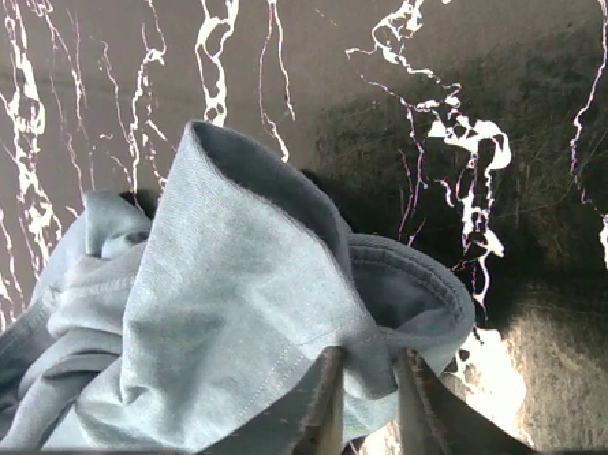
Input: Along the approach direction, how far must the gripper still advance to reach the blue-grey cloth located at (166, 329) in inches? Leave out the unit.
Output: 0.9
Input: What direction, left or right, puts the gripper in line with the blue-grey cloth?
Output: left
